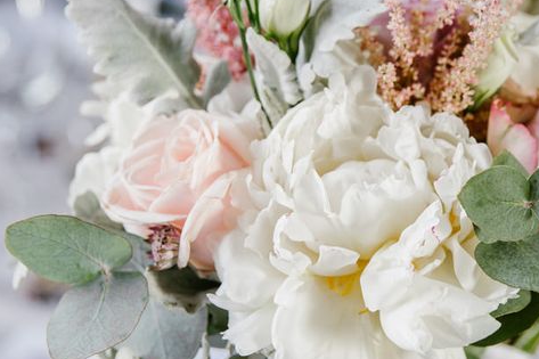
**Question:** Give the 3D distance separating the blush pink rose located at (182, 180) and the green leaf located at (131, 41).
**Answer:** 0.079 m

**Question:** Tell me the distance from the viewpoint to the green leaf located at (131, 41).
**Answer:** 0.681 m

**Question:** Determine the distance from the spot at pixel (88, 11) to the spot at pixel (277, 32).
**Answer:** 0.082 m

